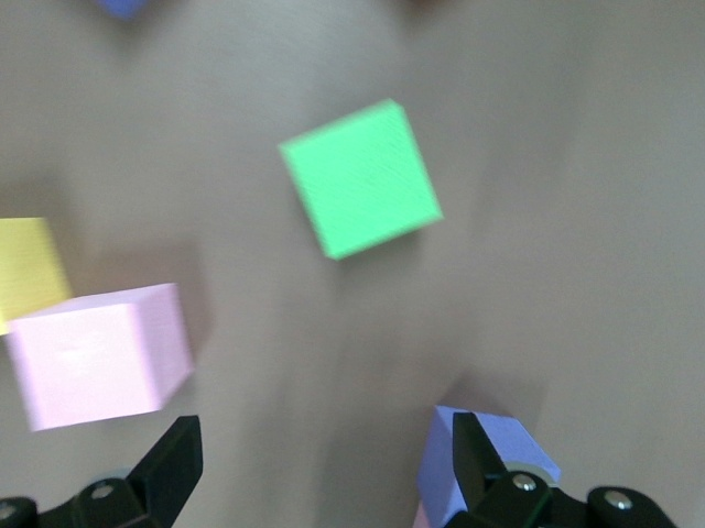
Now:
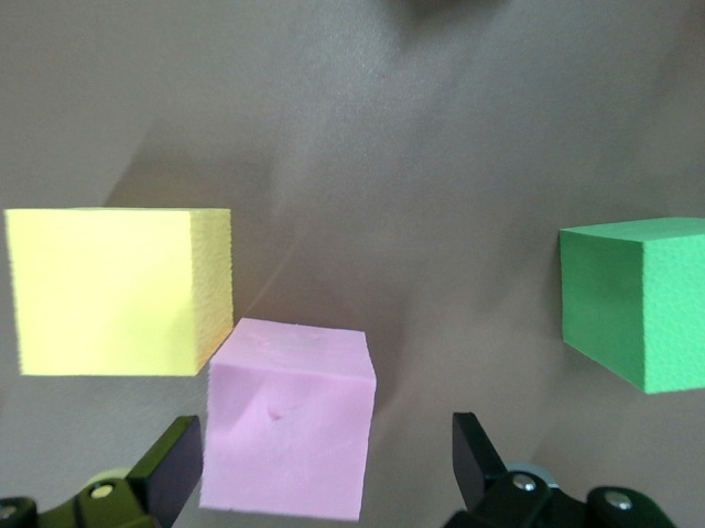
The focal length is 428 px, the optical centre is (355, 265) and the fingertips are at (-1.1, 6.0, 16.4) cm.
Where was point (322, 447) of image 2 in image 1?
[106, 363]
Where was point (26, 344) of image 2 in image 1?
out of view
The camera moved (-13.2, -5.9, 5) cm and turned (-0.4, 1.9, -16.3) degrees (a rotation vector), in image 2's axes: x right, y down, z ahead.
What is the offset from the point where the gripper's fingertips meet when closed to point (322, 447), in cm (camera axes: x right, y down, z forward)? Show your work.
Same point in image 1: (106, 363)
Lens distortion: small
Without the rotation = (106, 363) rotated by (0.4, -1.9, 16.3) degrees = (69, 285)
Parallax in x = 69 - 322 = -253 px
Pixels from centre = 69 - 355 = -286 px
Depth = (focal length × move right - pixels from centre × move ahead) / parallax = (428 × (-13.2) - (-286) × 5) / (-253) = (-5649.6 - (-1430)) / (-253) = -4219.6 / (-253) = 16.7 cm
Right of the camera = (x - centre x) × depth / focal length = (322 - 355) × 16.7 / 428 = -1.3 cm
Down from the camera = (y - centre y) × depth / focal length = (447 - 265) × 16.7 / 428 = 7.1 cm
Offset = (right, down, depth) - fingertips = (-1.3, 7.1, 16.7) - (-1.1, 6.0, 16.4) = (-0.2, 1.1, 0.3) cm
Between the fingers? maybe
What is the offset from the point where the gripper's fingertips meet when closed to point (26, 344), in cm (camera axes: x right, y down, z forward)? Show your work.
Same point in image 1: out of view, so can't triangulate
Estimated depth ≈ 14.9 cm
Right of the camera ≈ -11.6 cm
Down from the camera ≈ 2.8 cm
Offset = (right, down, depth) - fingertips = (-11.6, 2.8, 14.9) - (-1.1, 6.0, 16.4) = (-10.5, -3.2, -1.5) cm
Between the fingers? no
